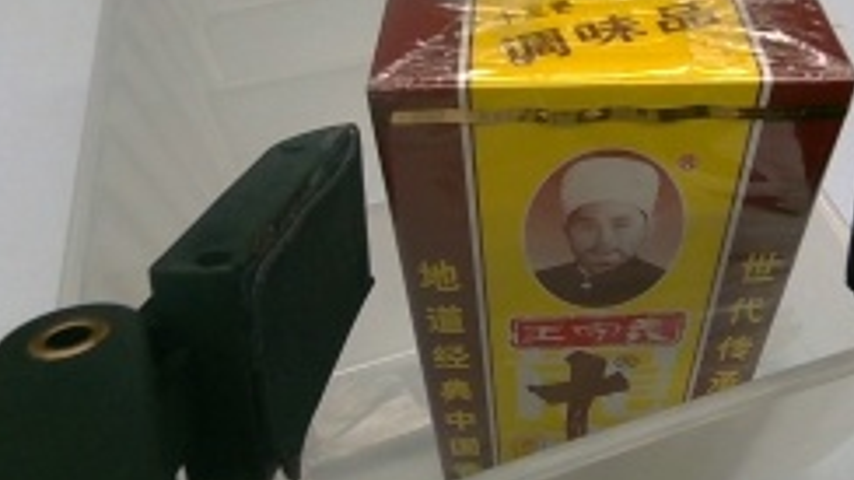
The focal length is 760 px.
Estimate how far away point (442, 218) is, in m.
0.088
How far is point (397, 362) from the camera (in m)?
0.198
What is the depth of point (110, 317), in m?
0.066
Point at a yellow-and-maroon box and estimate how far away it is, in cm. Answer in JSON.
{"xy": [607, 120], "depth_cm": 9.5}
